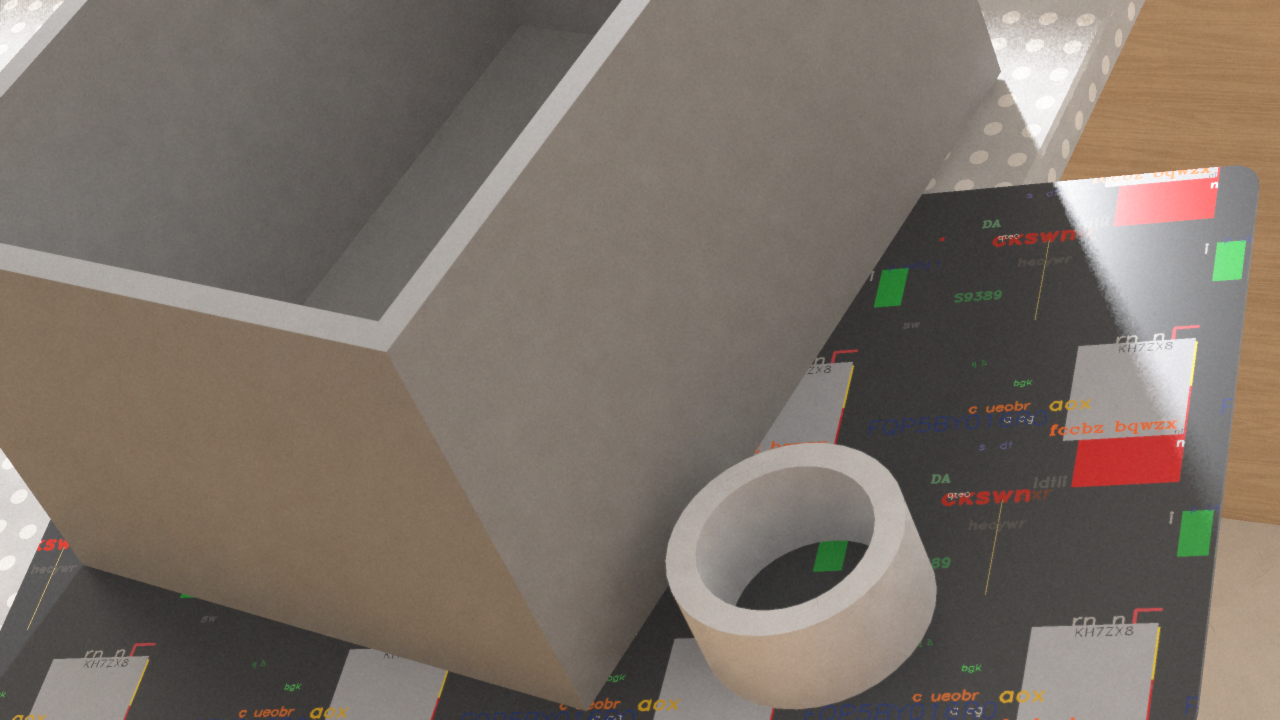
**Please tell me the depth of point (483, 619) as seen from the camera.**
1.22 metres

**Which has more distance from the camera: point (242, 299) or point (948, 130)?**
point (948, 130)

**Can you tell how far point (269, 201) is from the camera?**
1.45 metres

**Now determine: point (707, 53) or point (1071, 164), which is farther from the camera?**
point (1071, 164)

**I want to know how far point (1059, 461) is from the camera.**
1.24 metres

